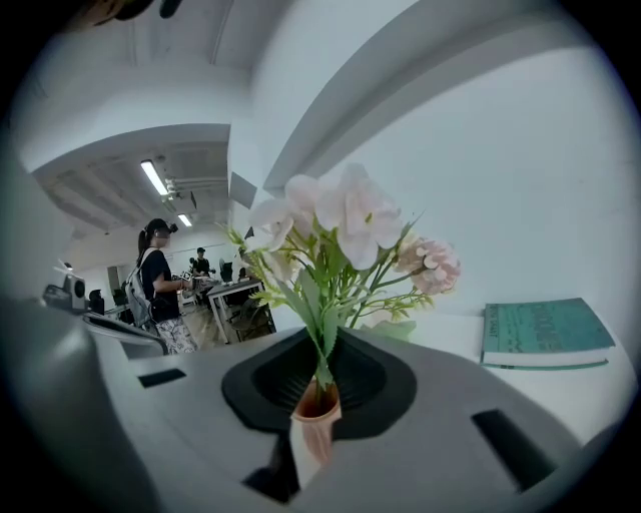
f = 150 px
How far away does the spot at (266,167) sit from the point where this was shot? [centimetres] The spot at (266,167) sits about 79.4 cm away.
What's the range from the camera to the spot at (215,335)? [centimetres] Approximately 197.8 cm.
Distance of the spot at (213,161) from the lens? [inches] Its depth is about 92.4 in.
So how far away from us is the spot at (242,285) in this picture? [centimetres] 209.8 cm.
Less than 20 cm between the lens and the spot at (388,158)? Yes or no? No
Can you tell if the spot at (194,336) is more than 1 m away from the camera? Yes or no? Yes
